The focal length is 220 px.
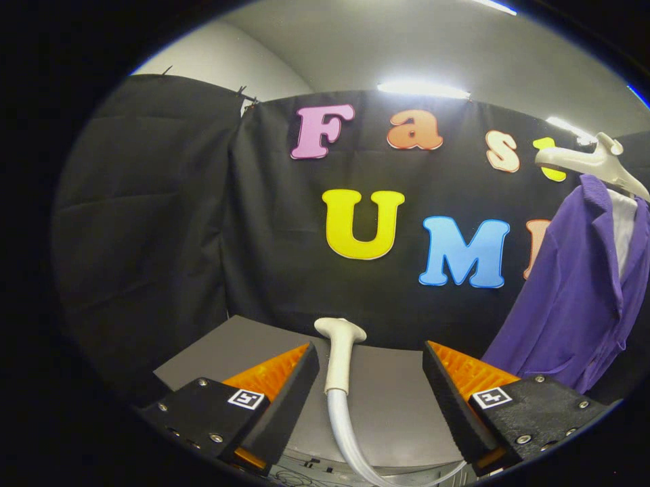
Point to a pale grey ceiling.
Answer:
(370, 47)

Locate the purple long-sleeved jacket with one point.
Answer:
(574,297)

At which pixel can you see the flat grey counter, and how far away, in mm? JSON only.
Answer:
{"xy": [397, 406], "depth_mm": 237}

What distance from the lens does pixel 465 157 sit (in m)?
0.687

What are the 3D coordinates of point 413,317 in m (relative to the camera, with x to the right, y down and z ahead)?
(0.344, 0.343, 0.790)

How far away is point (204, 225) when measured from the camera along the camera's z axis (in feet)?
2.770

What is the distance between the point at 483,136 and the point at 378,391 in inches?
41.71

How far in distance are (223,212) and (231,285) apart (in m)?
0.365

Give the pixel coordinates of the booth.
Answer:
[153,223]

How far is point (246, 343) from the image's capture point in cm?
41.5

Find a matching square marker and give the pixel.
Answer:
(491, 398)

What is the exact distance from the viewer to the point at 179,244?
29.11 inches

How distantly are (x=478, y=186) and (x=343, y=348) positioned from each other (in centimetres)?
80.6

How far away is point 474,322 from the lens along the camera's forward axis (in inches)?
27.91

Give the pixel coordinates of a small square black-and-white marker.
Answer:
[246, 398]

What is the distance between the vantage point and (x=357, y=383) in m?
0.303

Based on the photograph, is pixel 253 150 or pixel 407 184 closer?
pixel 407 184

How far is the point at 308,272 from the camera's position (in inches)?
34.51

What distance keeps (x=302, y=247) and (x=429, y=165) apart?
62.2 cm

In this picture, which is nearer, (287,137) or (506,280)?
(506,280)

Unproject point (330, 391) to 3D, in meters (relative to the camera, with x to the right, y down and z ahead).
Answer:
(-0.005, 0.217, 0.225)

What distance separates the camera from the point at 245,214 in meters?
0.891
